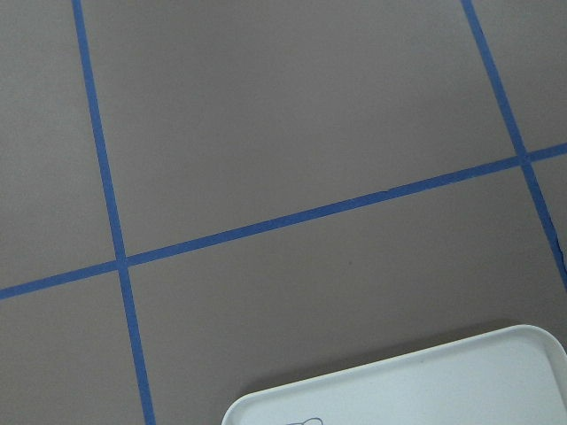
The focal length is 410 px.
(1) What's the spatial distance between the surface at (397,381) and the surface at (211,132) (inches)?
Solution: 11.6
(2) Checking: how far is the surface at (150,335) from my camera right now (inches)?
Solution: 15.5
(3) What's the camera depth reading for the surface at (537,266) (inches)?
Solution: 14.8
